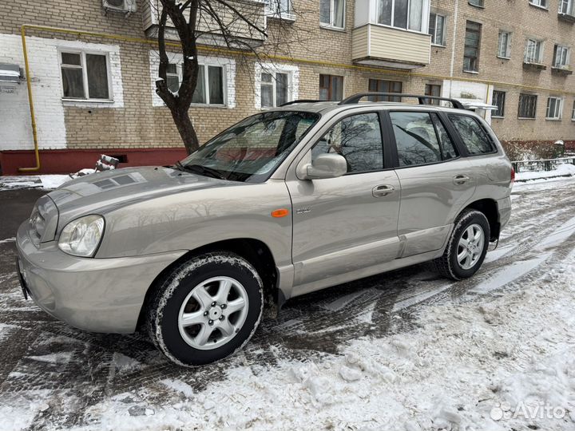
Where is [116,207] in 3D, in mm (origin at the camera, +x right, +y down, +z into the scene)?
(-1007, -45, 2484)

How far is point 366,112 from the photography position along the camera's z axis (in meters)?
3.58

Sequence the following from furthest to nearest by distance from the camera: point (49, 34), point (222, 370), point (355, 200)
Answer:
point (49, 34)
point (355, 200)
point (222, 370)

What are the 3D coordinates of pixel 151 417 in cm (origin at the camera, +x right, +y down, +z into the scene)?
(-75, 110, 230)

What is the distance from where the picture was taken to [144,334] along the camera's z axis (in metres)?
3.21

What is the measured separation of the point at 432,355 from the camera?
294 centimetres

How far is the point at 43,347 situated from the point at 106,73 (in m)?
9.82

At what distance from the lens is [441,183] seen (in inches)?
153

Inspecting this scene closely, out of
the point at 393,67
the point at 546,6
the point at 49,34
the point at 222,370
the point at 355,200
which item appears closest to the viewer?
the point at 222,370

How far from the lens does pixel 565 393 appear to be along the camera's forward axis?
2.47 m

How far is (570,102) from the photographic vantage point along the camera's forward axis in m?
24.8

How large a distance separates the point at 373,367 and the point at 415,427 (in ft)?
1.82

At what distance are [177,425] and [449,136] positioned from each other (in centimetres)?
348

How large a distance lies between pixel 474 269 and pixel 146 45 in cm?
1036

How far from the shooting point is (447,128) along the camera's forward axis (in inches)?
164

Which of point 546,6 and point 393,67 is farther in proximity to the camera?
point 546,6

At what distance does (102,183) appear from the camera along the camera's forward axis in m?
3.07

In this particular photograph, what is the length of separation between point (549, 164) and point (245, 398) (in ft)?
49.9

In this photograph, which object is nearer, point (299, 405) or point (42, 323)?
point (299, 405)

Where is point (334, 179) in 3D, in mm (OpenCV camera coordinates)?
(355, -270, 3193)

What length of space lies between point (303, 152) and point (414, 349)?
1.63m

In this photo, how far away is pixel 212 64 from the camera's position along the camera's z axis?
1243 cm
